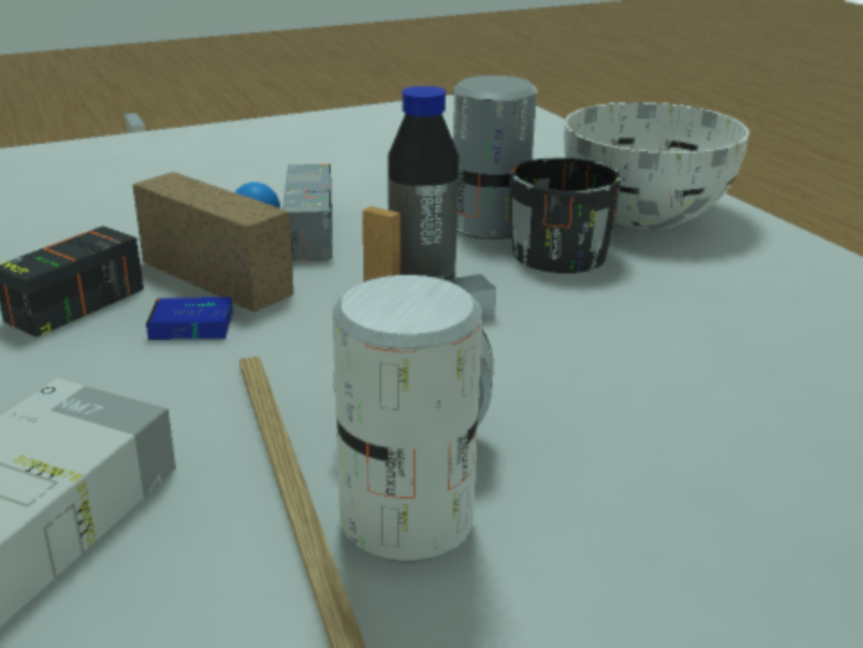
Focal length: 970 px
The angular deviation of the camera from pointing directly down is 62 degrees.
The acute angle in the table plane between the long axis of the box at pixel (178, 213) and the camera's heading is 51 degrees.
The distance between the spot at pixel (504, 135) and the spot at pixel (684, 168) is 141 mm.
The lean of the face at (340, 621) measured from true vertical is 90 degrees.
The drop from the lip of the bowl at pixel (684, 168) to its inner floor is 78 mm.
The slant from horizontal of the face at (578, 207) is 88 degrees.
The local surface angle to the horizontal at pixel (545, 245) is 85 degrees.
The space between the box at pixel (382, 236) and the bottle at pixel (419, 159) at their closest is 10 mm.
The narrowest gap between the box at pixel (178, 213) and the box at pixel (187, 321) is 11 mm.
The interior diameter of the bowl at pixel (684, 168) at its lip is 145 mm.
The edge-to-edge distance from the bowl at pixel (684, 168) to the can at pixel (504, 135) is 32 mm.
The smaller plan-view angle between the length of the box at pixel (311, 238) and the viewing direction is 6 degrees.
